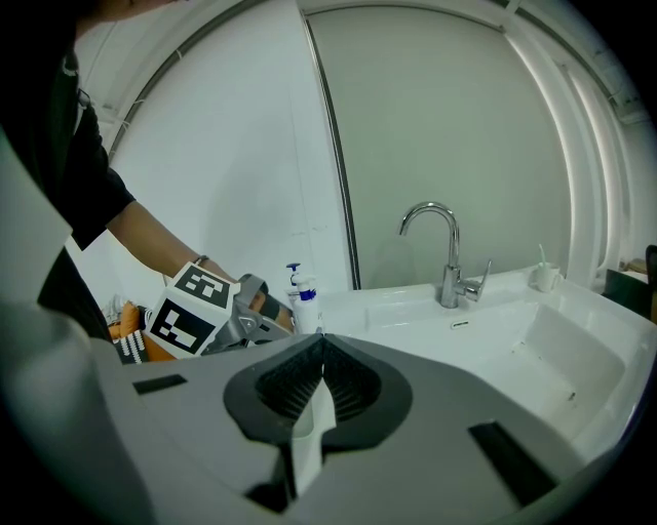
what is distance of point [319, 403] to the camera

18.2 cm

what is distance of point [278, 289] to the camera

49.9 cm

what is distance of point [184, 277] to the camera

11.9 cm

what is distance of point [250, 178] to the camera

43.4 cm

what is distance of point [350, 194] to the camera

56.0 cm

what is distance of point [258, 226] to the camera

46.4 cm

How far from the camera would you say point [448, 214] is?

28.4 cm

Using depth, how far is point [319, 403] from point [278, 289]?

36.8 cm

